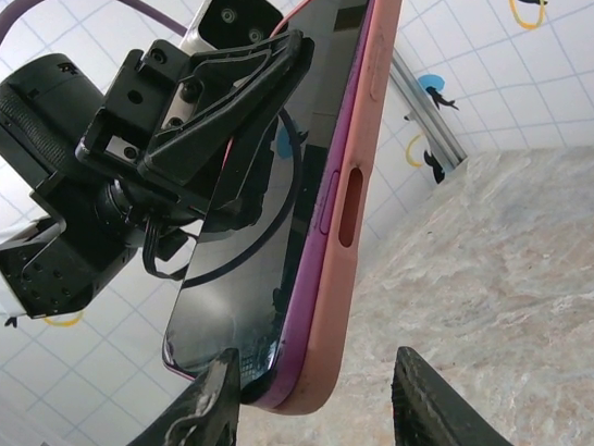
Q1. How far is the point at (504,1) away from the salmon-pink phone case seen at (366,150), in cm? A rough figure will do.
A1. 59cm

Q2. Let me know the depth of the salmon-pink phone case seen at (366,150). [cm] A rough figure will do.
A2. 11cm

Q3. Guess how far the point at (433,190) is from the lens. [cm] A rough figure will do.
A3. 82cm

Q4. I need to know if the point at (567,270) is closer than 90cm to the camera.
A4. yes

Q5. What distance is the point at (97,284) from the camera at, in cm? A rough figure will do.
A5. 29cm

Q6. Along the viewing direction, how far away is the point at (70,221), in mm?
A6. 273mm

